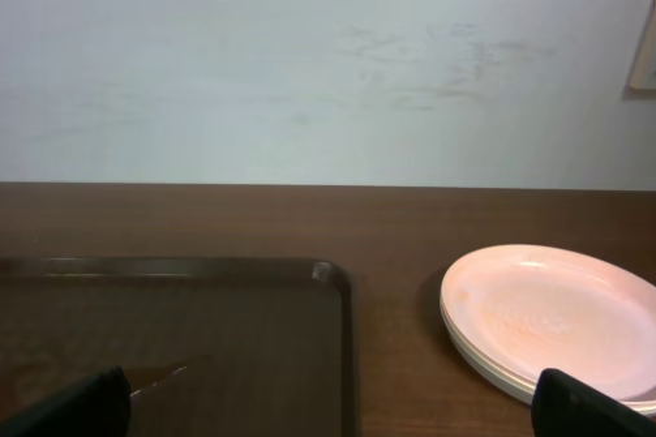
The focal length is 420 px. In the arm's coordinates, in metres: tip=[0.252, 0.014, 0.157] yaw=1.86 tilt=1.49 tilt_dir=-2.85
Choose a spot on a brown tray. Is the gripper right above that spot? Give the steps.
Brown tray: at (150, 325)
Where the gripper would land: below the image
Offset right in the image: about -0.157 m
Offset up in the image: about 0.208 m
Image right, in the arm's axes = (cos(yaw), sin(yaw)) = (cos(1.86), sin(1.86)) = (-0.285, 0.958)
Image up, in the arm's axes = (-sin(yaw), cos(yaw)) = (-0.958, -0.285)
Move = offset right * image right + offset up * image up = -0.157 * (-0.285, 0.958) + 0.208 * (-0.958, -0.285) = (-0.155, -0.210) m
Target = tip + move = (0.252, 0.014) + (-0.155, -0.210) = (0.097, -0.196) m
Distance to move = sqrt((-0.155)^2 + (-0.210)^2) = 0.261 m
Lined up (within 0.02 m)? 0.261 >= 0.02, so no
